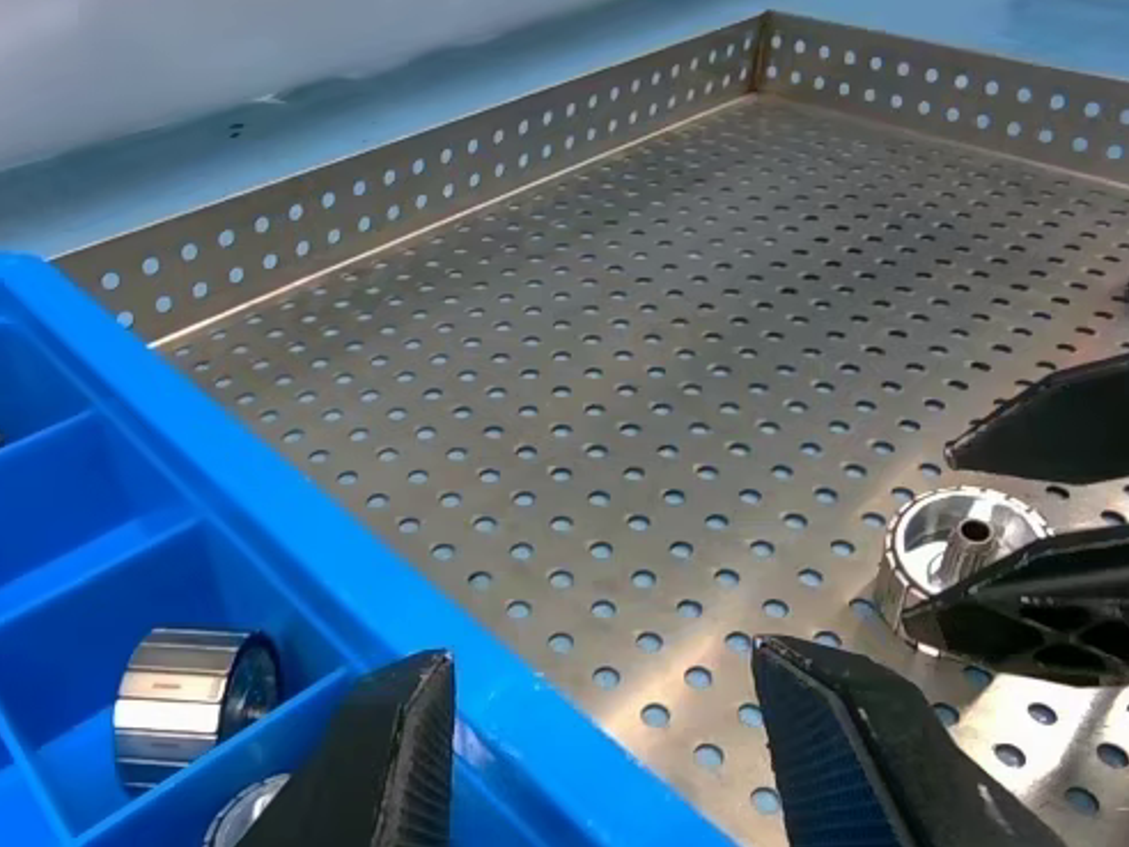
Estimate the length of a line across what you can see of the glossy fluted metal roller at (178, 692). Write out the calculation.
True size ~ 3.1 cm
Edges: (116, 733), (264, 636)
Size in pixels = sqrt((264 - 116)**2 + (733 - 636)**2) = 177 px
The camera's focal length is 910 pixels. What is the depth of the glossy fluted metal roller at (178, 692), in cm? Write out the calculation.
Depth = focal length * true size / size in pixels = 910 * 3.1 / 177 = 15.9 cm
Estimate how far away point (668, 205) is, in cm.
39.3
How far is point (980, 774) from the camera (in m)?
0.074
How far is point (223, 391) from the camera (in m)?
0.307
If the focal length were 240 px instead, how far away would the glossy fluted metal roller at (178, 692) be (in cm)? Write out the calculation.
Depth = focal length * true size / size in pixels = 240 * 3.1 / 177 = 4.2 cm
